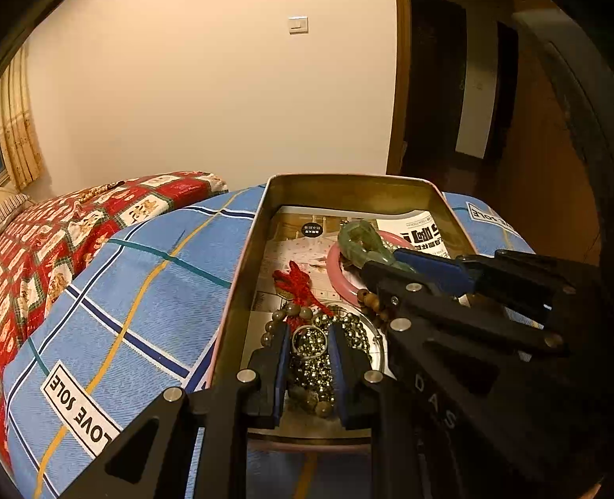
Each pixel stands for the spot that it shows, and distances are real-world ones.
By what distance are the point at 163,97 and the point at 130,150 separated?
1.536 feet

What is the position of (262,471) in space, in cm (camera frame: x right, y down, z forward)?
(-2.2, 10.7, 7.9)

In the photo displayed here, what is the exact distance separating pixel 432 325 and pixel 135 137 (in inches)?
67.95

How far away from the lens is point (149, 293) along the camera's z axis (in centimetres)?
16.2

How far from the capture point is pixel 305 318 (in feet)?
0.433

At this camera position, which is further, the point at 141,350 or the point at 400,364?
the point at 141,350

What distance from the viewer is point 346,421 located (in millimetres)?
58

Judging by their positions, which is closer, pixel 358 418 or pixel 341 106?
pixel 358 418

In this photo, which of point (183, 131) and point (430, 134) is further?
point (430, 134)

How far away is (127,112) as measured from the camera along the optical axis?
40.09 inches

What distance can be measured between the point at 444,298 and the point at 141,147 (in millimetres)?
1704

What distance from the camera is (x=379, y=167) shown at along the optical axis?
3.770ft

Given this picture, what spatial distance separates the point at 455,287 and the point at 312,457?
0.373 feet

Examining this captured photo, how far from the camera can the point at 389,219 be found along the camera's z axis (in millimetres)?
216

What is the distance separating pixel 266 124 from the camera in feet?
3.534

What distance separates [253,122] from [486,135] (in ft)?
8.812

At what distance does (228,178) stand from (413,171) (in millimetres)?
1595

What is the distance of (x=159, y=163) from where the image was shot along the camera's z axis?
1.262m

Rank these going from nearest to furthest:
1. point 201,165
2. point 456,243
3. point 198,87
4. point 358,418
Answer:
1. point 358,418
2. point 456,243
3. point 198,87
4. point 201,165

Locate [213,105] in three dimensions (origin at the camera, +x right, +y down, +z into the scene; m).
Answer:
(-0.474, -0.748, 1.022)

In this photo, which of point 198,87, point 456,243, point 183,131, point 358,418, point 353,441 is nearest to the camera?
point 358,418

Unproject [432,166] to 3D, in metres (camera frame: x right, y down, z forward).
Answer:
(1.301, -0.887, 2.195)

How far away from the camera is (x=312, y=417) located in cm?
9.9
